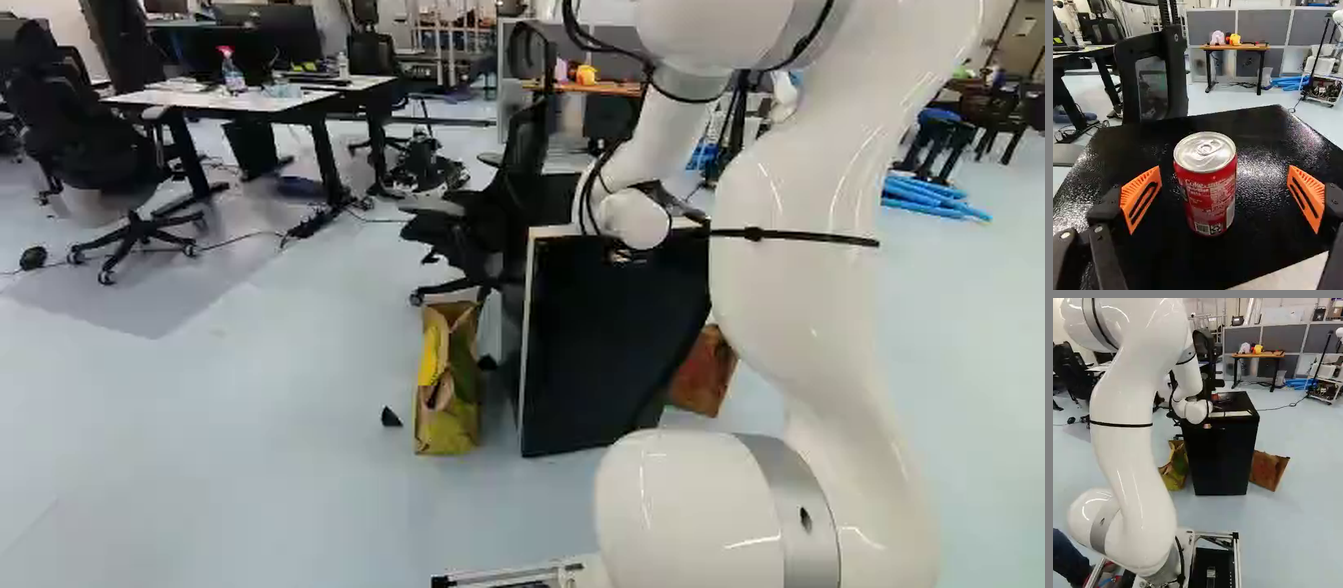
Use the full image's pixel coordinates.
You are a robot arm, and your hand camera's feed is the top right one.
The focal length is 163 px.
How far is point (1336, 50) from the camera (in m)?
2.382
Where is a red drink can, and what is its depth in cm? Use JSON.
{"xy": [1208, 193], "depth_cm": 13.5}
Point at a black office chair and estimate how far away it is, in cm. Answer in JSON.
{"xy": [1156, 67], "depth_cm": 51.8}
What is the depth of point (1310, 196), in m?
0.133
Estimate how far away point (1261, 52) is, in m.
2.534
